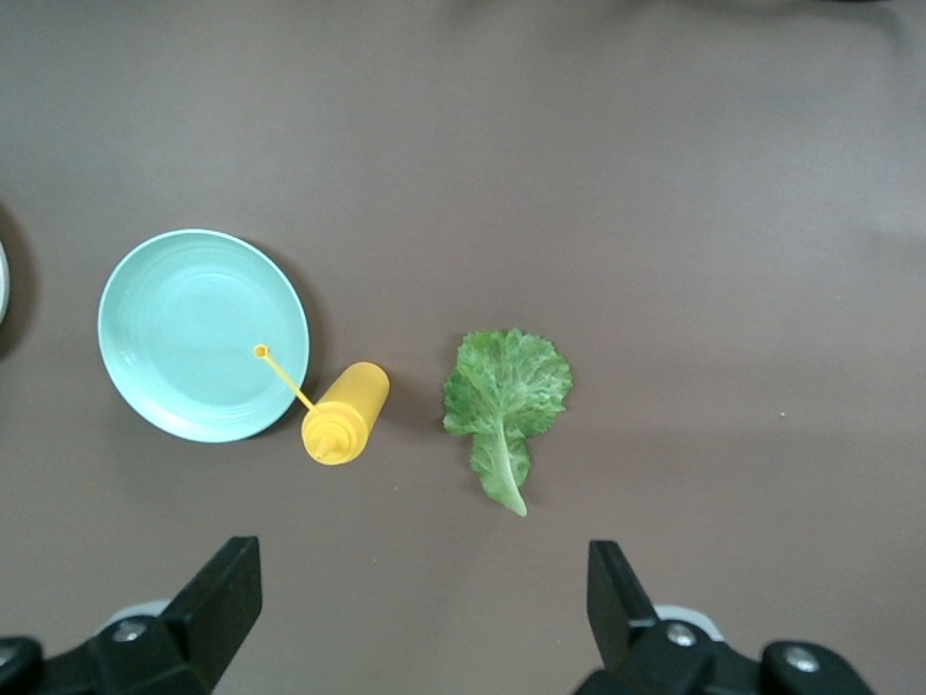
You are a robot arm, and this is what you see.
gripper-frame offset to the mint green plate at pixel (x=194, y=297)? You'd move 24.1 centimetres to the left, 6.7 centimetres up and 37.2 centimetres forward.
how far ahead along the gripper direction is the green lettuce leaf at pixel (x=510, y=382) 35.4 centimetres in the pointing direction.
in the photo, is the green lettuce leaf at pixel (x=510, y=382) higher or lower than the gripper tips In the photo, the green lettuce leaf at pixel (x=510, y=382) appears higher than the gripper tips.
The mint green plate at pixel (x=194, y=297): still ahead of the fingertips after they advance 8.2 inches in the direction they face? yes
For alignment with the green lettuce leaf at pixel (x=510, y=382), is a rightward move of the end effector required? yes
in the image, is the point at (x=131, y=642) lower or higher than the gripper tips In the image, the point at (x=131, y=642) appears lower than the gripper tips.
